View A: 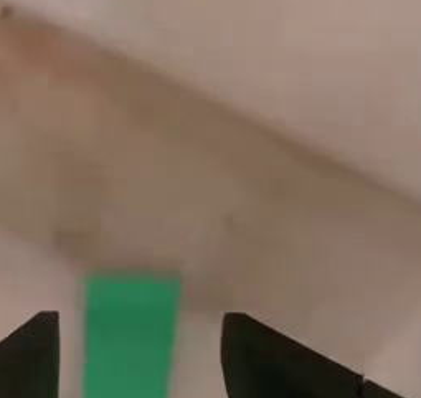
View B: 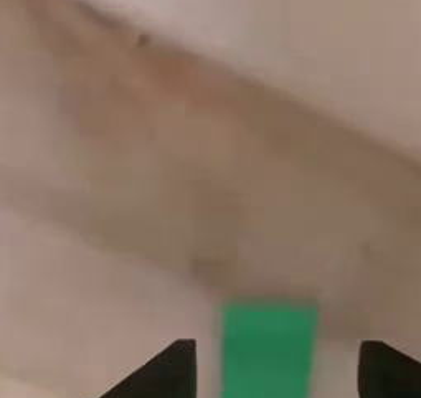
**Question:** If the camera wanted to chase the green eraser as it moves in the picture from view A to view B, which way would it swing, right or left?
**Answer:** right

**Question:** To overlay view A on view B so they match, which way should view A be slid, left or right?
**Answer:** right

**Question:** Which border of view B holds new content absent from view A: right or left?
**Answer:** left

